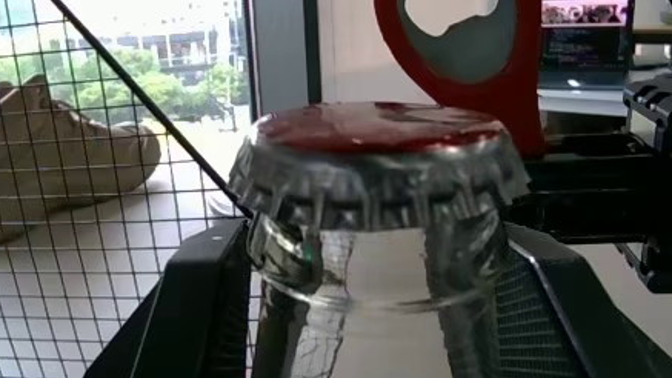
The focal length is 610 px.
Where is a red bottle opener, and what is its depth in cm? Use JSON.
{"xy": [479, 65], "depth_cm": 14.9}
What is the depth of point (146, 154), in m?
0.640
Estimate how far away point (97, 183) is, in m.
0.581
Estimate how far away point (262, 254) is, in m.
0.075
